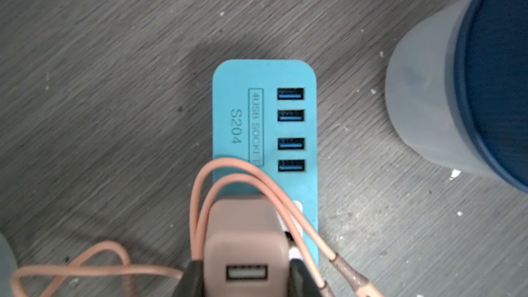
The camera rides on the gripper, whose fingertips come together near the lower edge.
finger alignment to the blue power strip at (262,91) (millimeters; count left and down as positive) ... (-9, -43)
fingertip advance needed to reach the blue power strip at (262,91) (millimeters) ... 51
